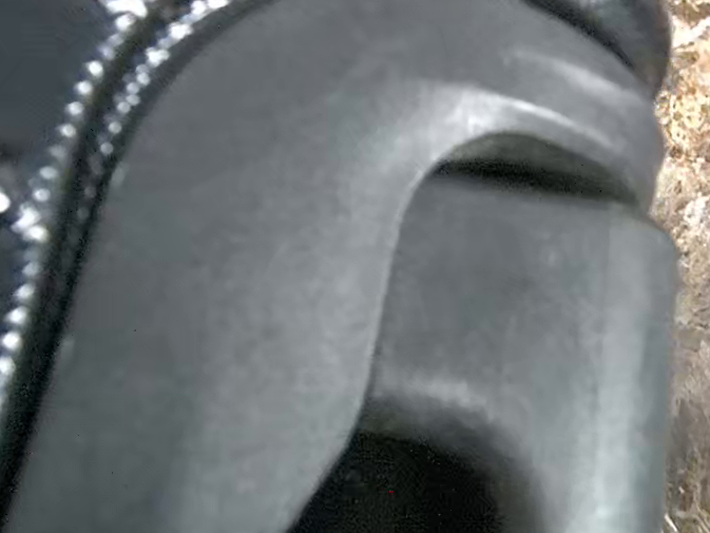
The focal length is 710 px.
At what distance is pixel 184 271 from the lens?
0.059 m

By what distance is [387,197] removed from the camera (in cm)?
6.1

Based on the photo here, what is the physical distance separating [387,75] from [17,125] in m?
0.027

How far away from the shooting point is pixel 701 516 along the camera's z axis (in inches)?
11.24

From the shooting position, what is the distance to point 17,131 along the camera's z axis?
0.058 meters

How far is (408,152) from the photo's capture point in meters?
0.061

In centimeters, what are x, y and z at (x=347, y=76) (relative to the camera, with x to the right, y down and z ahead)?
(0.0, -1.5, 6.0)

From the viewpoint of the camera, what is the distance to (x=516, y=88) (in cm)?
6.1

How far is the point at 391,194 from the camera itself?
2.41 inches

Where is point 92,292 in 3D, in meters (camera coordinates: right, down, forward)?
(-0.019, 0.002, 0.059)

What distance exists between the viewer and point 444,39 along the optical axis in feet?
0.199

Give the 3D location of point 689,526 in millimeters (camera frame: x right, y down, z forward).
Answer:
(144, 105, 285)

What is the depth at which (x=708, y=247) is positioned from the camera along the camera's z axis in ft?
0.998
